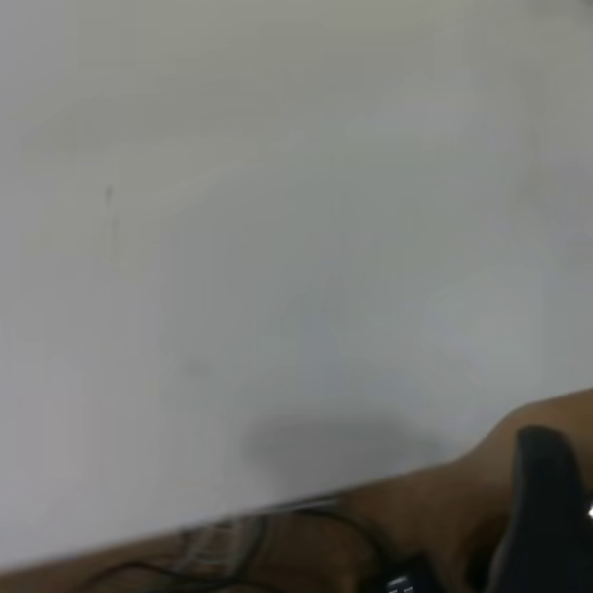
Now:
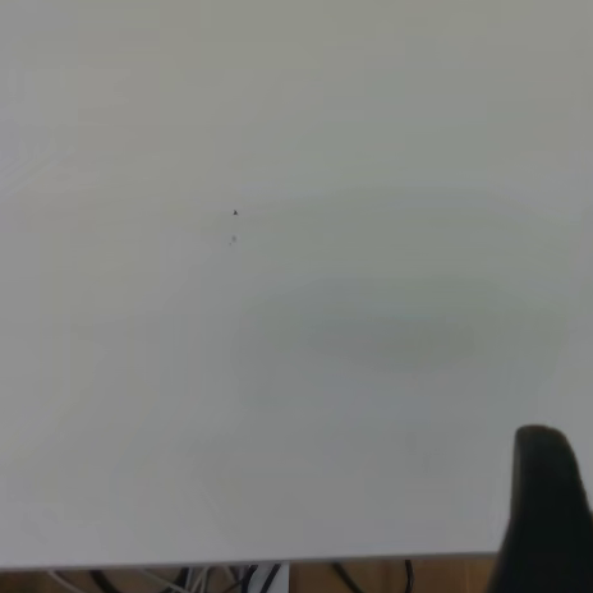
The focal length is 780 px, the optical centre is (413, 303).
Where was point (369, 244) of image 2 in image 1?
[254, 200]
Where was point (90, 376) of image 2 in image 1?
[20, 394]
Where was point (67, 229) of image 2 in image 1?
out of view
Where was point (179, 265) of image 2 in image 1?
[68, 262]
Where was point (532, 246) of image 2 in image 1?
[414, 169]
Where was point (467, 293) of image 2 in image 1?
[360, 233]
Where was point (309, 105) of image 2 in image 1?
[149, 48]
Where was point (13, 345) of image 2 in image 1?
out of view
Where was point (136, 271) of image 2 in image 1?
[27, 278]
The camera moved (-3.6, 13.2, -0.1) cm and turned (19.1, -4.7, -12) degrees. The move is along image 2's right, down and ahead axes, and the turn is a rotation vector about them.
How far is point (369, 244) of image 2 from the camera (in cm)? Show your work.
Match in image 1: (254, 200)
Lens distortion: small
Without the rotation = (254, 200) rotated by (-19.1, 4.7, 12) degrees = (316, 436)
Disparity in y = 436 - 244 = 192 px
Pixels from centre = 436 - 303 = 133 px
Depth = (focal length * move down - pixels from centre * move ahead) / disparity = (780 * 13.2 - 133 * (-0.1)) / 192 = (10296 - (-13.3)) / 192 = 10309.3 / 192 = 53.7 cm
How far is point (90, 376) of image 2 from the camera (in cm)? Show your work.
Match in image 1: (20, 394)
Lens distortion: small
Without the rotation = (20, 394) rotated by (-19.1, 4.7, 12) degrees = (31, 582)
Disparity in y = 582 - 376 = 206 px
Pixels from centre = 582 - 303 = 279 px
Depth = (focal length * move down - pixels from centre * move ahead) / disparity = (780 * 13.2 - 279 * (-0.1)) / 206 = (10296 - (-27.9)) / 206 = 10323.9 / 206 = 50.1 cm
